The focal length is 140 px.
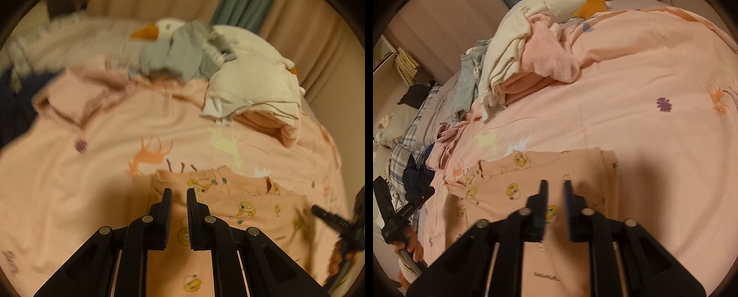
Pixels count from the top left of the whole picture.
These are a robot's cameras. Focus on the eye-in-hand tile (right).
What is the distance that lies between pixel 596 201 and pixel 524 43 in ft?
0.851

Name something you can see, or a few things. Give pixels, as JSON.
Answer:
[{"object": "dark garment", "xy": [416, 176]}]

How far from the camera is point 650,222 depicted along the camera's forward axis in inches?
4.14

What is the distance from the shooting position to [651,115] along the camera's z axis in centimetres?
15.1

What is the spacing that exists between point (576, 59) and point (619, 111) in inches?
5.94

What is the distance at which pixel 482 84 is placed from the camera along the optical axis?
11.27 inches

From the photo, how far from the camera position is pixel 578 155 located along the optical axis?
0.584ft

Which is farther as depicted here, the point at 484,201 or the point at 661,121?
the point at 484,201

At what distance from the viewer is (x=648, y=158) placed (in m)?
0.135

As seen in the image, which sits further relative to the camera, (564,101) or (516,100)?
(516,100)

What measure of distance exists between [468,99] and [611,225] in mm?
467

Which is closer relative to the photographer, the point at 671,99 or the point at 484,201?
the point at 671,99

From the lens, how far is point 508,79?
0.248m

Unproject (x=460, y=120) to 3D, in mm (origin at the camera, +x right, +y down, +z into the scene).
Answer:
(-349, -105, 421)

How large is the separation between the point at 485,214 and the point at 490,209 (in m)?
0.015

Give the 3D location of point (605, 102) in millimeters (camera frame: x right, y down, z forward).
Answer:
(73, -70, 192)

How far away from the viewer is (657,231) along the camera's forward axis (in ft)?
0.312

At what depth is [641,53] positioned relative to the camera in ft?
0.658
